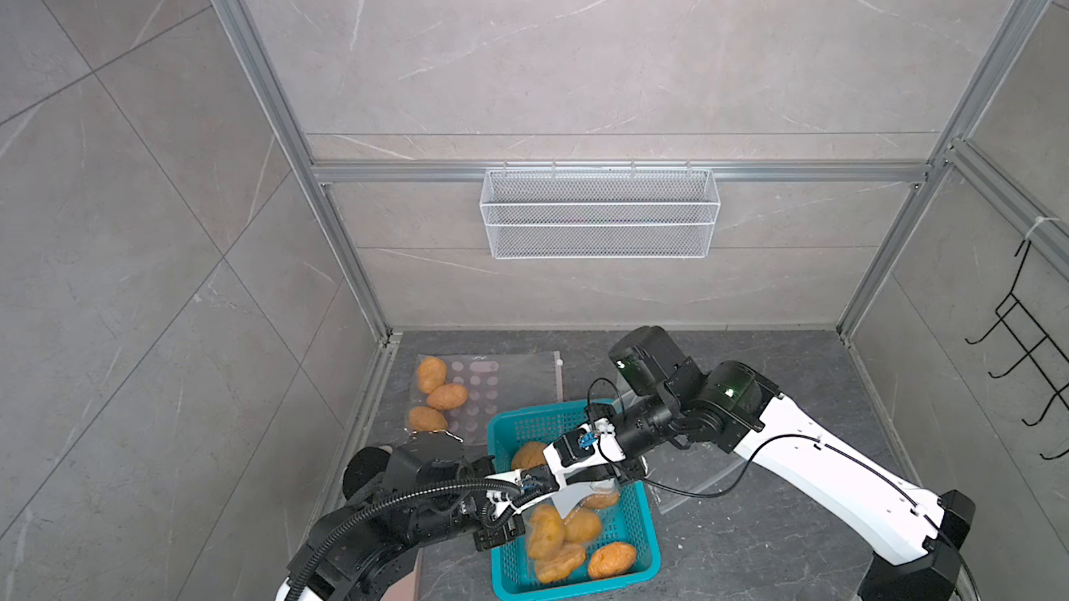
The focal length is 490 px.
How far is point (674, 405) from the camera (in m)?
0.51
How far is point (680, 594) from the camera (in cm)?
83.5
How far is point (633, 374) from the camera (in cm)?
52.9
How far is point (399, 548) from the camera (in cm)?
44.5
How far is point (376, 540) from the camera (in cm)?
43.4
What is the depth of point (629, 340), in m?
0.55
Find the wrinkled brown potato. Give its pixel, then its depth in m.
(432, 370), 1.085 m
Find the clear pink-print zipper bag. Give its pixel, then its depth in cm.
(455, 396), 104.5 cm
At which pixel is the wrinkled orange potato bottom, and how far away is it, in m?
(613, 559), 0.809 m
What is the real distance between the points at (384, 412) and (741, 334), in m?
0.87
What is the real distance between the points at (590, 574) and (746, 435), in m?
0.47
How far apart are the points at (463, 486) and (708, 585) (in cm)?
51.6
